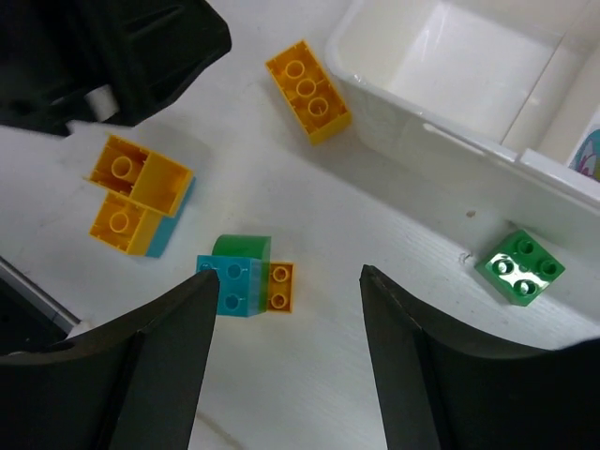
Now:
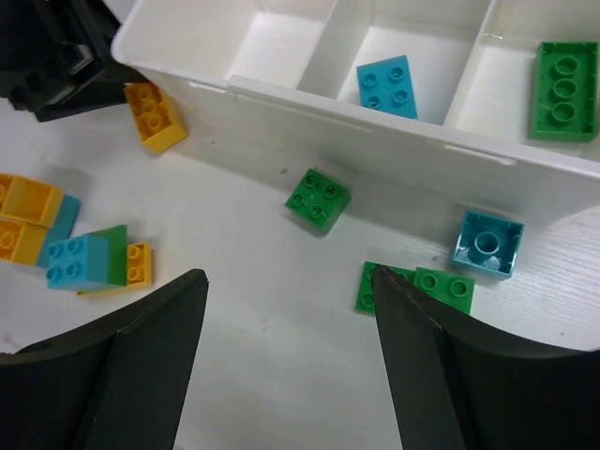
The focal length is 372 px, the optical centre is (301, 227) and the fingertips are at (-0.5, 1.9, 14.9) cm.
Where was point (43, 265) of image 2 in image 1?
[153, 255]
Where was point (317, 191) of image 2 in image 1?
[529, 263]
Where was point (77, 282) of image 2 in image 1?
[235, 317]
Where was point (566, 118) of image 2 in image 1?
out of view
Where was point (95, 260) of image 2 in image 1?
[253, 289]
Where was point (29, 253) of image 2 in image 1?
[143, 242]
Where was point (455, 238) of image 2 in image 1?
out of view
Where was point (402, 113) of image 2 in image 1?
out of view
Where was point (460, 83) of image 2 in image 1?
out of view
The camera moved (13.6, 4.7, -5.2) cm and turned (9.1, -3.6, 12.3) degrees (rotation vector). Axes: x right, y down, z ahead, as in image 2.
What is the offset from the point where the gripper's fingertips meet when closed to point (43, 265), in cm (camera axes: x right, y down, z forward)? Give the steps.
Match in image 1: (153, 255)
Lens distortion: small
With the camera's turn undone = (153, 255) rotated by (-9.1, 3.6, -12.3) degrees = (191, 343)
Shift in x = 191 - 43 = 148 px
Pixels from centre = 191 - 301 = -110 px
Depth = (focal length · move right - pixels from centre · move ahead) / shift = (372 · 13.6 - (-110) · (-5.2)) / 148 = (5059.2 - 572) / 148 = 4487.2 / 148 = 30.3 cm
Right of the camera ≈ -21.4 cm
Down from the camera ≈ 3.2 cm
From the fingertips = (right, down, depth) - fingertips = (-21.4, 3.2, 30.3) - (-0.5, 1.9, 14.9) = (-20.9, 1.3, 15.4) cm
Would closing now pinch that exact spot? no
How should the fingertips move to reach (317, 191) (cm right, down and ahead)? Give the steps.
Match in image 1: (529, 263)
Lens distortion: small
With the camera's turn undone = (529, 263) rotated by (-9.1, 3.6, -12.3) degrees = (576, 271)
Shift in x = 576 - 317 = 259 px
Pixels from centre = 576 - 301 = 275 px
Depth = (focal length · move right - pixels from centre · move ahead) / shift = (372 · 13.6 - 275 · (-5.2)) / 259 = (5059.2 - (-1430)) / 259 = 6489.2 / 259 = 25.1 cm
Right of the camera = (x - centre x) · depth / focal length = (317 - 301) · 25.1 / 372 = 1.1 cm
Down from the camera = (y - centre y) · depth / focal length = (191 - 227) · 25.1 / 372 = -2.4 cm
From the fingertips = (right, down, depth) - fingertips = (1.1, -2.4, 25.1) - (-0.5, 1.9, 14.9) = (1.6, -4.3, 10.2) cm
Would closing now pinch that exact spot? no
